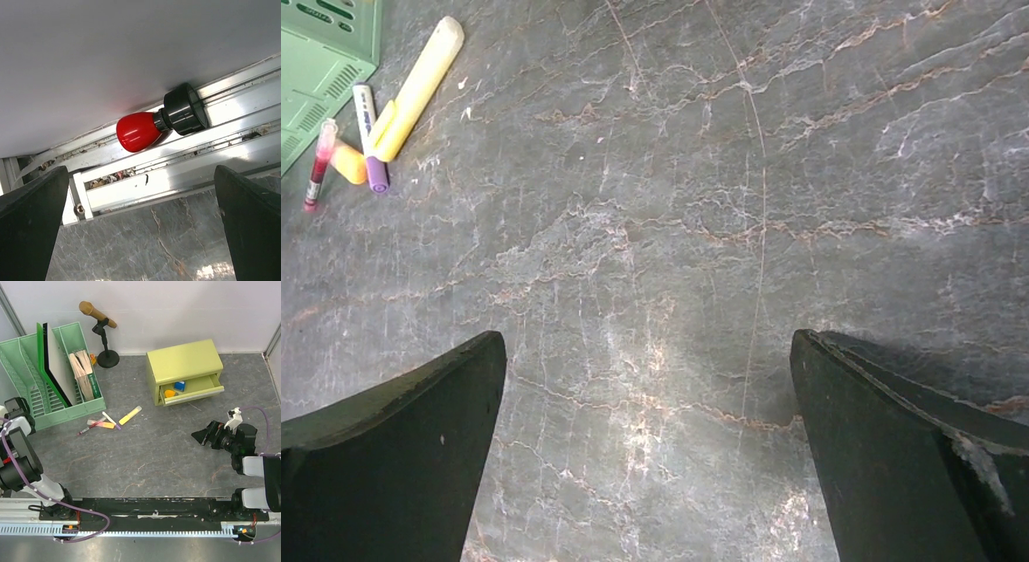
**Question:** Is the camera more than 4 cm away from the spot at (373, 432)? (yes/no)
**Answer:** Yes.

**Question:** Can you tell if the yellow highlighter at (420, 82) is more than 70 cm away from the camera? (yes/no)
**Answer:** No.

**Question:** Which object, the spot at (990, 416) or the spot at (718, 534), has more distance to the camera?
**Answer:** The spot at (718, 534).

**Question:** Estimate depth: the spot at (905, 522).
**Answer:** 8.3 cm.

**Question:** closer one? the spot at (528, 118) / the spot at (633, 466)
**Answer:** The spot at (633, 466).

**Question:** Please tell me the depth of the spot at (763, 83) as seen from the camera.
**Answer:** 17.4 cm.

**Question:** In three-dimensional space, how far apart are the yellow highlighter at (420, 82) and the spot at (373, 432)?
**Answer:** 32.5 cm.

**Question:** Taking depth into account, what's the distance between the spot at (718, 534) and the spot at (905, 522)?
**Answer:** 9.5 cm.

